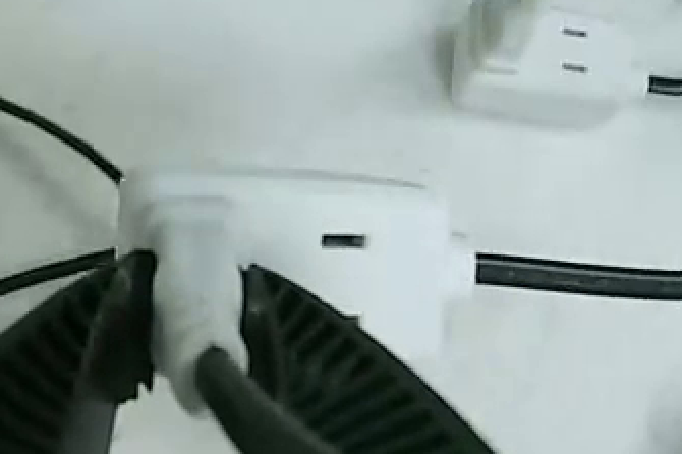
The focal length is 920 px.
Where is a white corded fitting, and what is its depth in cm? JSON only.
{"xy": [542, 62], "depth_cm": 26.7}
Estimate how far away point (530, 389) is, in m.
0.25
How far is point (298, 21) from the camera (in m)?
0.29
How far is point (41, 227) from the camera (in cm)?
26.6
